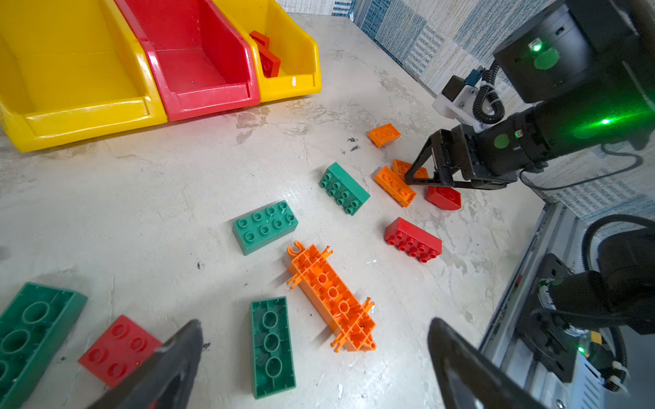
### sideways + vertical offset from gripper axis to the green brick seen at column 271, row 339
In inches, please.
The alignment correction needed for the green brick seen at column 271, row 339 in gripper coordinates is 1.4 inches to the left and 3.9 inches down.

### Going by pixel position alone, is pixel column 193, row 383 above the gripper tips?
No.

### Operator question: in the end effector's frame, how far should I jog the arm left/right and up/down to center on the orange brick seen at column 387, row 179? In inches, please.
Aligning the claw with the orange brick seen at column 387, row 179 in the gripper's frame takes 4.6 inches to the right and 1.9 inches down.

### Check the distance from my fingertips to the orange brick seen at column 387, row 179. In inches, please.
About 11.6 inches from the orange brick seen at column 387, row 179.

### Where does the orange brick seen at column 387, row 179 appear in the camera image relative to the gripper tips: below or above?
In the camera image, the orange brick seen at column 387, row 179 is above the gripper tips.

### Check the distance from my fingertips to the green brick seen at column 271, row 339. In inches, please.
About 4.8 inches from the green brick seen at column 271, row 339.

